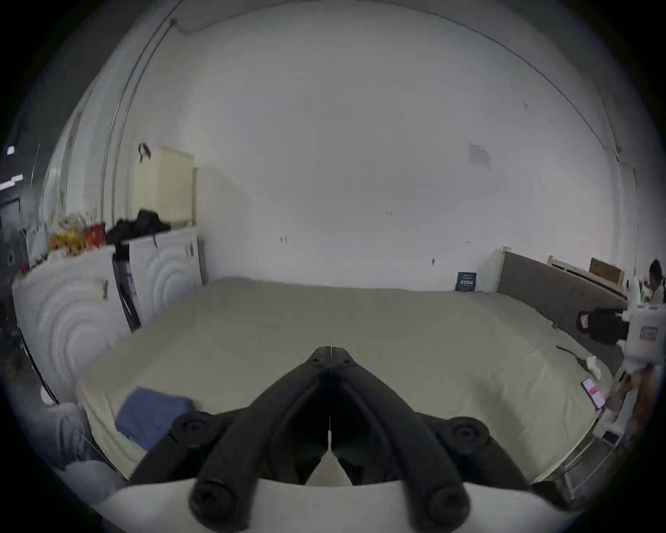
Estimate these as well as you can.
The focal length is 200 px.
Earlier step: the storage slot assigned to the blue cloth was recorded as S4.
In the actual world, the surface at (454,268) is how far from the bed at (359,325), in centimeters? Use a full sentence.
As the crow flies, the surface at (454,268) to the bed at (359,325) is 88.5 centimetres.
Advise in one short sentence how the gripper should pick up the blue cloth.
Pinch a raised fold or edge of the cloth gently and lift it slowly straight up.
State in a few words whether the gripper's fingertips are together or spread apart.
Together at the tips
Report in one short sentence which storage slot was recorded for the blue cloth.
The blue cloth was assigned to storage slot S4.
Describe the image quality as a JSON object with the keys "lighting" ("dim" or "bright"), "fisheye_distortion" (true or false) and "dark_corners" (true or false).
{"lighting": "dim", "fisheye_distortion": true, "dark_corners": true}
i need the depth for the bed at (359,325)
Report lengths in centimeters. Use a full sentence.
From the lens, the bed at (359,325) is about 76.0 centimetres away.
